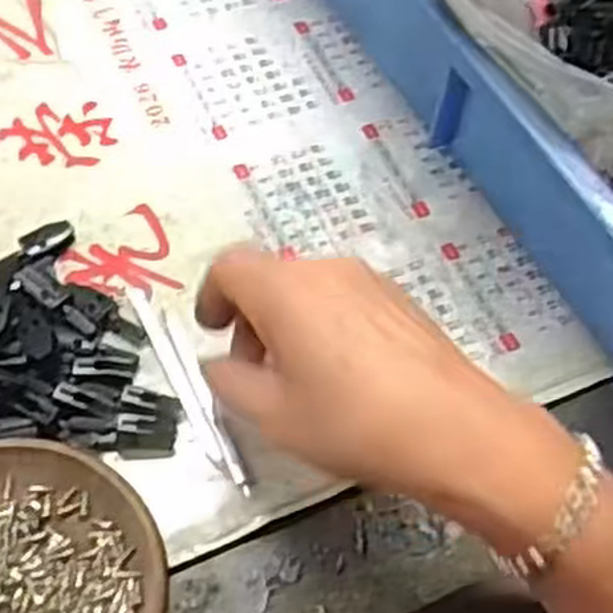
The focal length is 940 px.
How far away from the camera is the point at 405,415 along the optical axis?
29.6cm

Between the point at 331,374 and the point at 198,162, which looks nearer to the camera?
the point at 331,374

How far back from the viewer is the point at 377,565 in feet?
1.20

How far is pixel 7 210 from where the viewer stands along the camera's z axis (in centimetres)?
44.1

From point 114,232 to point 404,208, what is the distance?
13.8 centimetres

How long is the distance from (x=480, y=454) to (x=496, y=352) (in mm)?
133

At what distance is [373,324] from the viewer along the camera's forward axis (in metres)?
0.31

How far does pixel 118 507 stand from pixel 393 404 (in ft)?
0.41

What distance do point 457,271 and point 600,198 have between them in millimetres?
89

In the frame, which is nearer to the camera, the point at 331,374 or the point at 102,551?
the point at 331,374

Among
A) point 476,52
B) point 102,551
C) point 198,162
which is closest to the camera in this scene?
point 102,551

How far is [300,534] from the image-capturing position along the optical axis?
371 mm

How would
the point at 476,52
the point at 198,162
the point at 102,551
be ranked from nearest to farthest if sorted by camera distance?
the point at 102,551
the point at 476,52
the point at 198,162

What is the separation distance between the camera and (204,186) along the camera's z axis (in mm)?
456

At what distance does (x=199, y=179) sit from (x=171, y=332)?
3.48 inches

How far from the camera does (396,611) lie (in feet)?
1.17

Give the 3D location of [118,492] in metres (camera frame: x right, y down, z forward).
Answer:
(-0.072, 0.071, 0.358)

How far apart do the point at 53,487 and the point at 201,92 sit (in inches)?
8.77

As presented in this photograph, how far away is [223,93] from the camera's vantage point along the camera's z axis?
1.603ft

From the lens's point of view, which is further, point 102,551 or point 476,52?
point 476,52

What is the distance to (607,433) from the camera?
40.6 centimetres

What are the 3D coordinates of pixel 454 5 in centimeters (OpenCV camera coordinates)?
(6.3, -12.7, 40.2)

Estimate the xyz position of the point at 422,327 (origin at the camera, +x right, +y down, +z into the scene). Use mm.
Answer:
(40, 7, 322)
